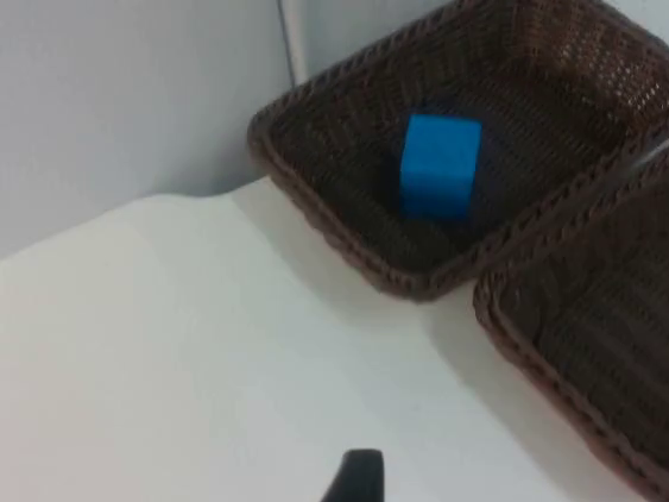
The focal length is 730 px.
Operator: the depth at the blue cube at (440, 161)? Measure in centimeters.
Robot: The camera is 48.3 centimeters from the blue cube at (440, 161).
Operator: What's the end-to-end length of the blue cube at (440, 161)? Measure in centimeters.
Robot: I'd say 7.0 centimeters.
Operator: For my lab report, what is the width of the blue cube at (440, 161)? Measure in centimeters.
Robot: That'd be about 4.8 centimeters.
